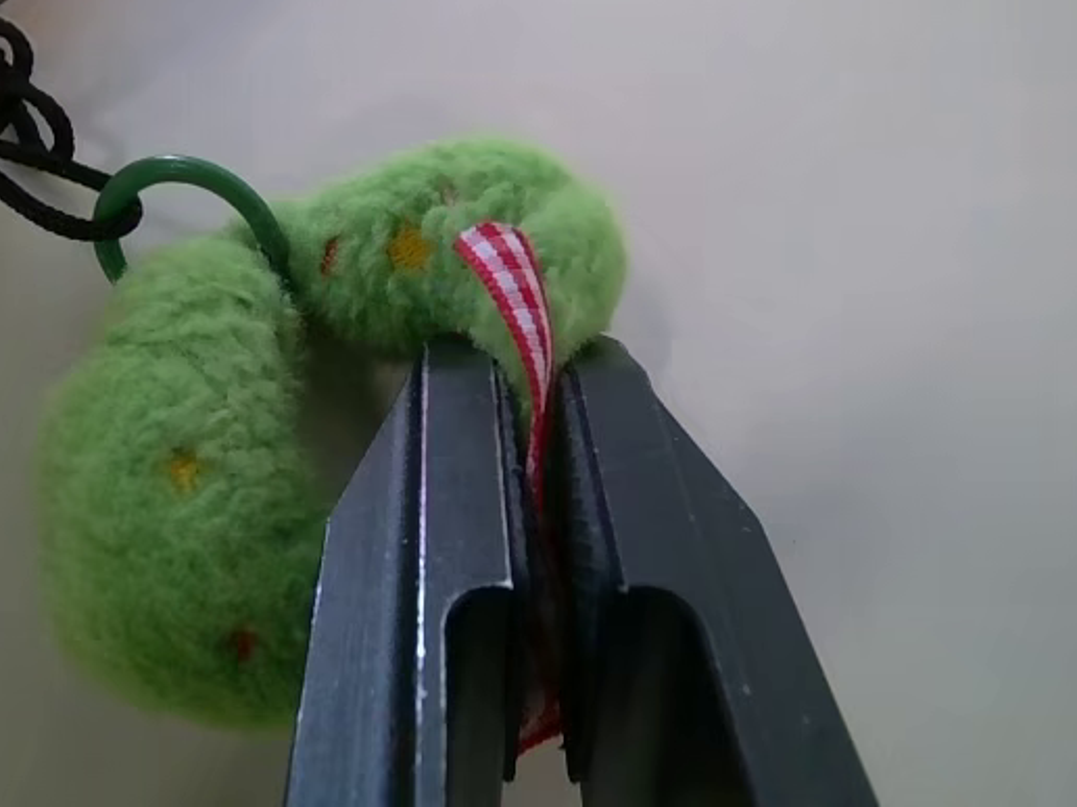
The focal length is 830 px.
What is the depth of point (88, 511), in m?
0.077
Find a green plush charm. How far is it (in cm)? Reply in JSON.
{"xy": [184, 503], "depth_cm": 7.7}
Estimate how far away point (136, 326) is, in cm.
8.7
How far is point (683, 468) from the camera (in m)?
0.067
